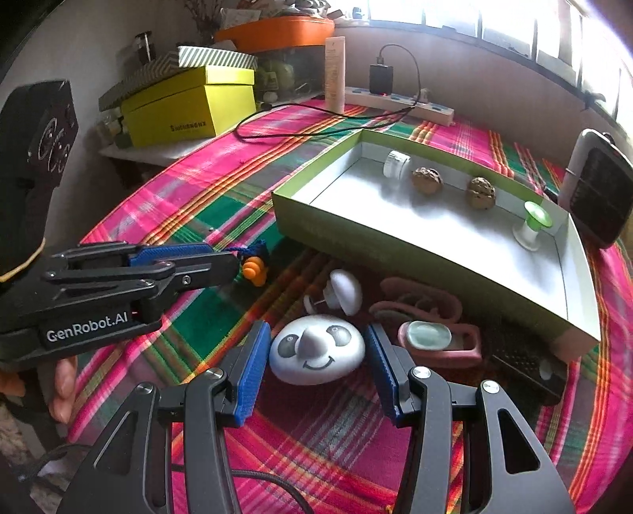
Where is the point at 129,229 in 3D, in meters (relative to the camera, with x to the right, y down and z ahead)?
(-0.197, -0.038, 0.202)

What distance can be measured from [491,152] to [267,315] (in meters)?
0.40

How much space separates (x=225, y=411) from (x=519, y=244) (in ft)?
0.77

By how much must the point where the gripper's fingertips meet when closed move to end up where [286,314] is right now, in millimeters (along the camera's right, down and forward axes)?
(-17, -8, 7)

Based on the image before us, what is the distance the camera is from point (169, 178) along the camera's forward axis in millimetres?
258

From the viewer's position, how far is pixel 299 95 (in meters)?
0.47

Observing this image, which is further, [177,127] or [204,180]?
[177,127]

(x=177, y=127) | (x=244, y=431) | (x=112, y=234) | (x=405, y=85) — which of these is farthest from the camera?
(x=405, y=85)

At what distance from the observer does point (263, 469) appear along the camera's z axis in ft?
0.27

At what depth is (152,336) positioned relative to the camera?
0.421 feet

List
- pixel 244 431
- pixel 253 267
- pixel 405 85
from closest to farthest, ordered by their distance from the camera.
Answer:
pixel 244 431 < pixel 253 267 < pixel 405 85

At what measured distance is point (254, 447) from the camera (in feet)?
0.29

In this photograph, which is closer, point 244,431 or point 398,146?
point 244,431

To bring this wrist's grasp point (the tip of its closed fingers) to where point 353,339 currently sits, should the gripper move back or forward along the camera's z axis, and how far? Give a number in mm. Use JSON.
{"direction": "back", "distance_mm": 25}

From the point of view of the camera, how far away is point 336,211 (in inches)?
7.31

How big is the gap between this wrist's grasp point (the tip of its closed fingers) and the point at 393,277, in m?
0.05

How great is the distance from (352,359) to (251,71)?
505 millimetres

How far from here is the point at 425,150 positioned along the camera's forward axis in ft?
0.65

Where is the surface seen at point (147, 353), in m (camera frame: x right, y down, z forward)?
(-0.105, 0.056, 0.120)

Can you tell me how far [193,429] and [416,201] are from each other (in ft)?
0.69

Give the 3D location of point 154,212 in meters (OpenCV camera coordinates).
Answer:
(-0.170, -0.056, 0.215)

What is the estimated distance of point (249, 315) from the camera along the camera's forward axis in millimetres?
137

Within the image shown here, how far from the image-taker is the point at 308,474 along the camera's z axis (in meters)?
0.08

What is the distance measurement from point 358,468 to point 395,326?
74mm

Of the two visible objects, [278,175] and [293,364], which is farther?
[278,175]

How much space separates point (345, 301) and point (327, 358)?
0.102 feet

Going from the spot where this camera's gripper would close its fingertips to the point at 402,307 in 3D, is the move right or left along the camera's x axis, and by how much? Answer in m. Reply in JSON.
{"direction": "right", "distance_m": 0.044}
